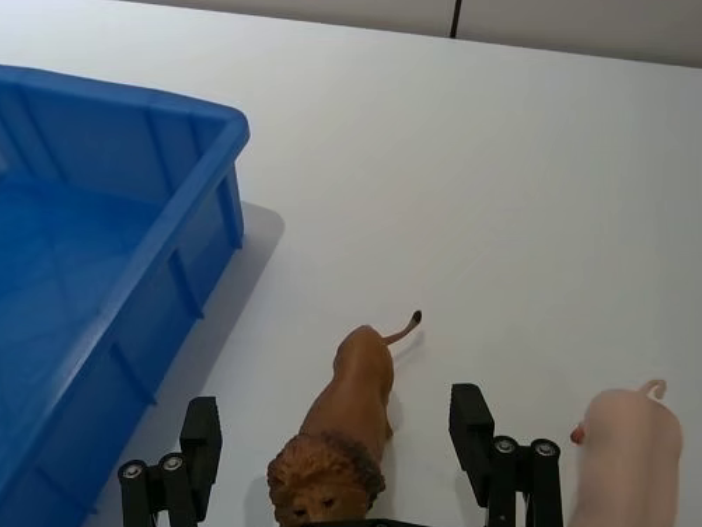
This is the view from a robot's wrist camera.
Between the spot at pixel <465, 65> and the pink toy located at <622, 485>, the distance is 31.5 cm.
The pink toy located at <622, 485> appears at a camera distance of 17.1 cm.
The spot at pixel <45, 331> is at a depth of 25.0 cm.
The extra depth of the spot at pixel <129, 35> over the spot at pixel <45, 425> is 27.8 cm.
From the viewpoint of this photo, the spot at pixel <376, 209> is 31.1 cm away.
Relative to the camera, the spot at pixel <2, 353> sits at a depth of 24.2 cm.
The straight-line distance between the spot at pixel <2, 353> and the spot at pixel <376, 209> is 20.0 cm.
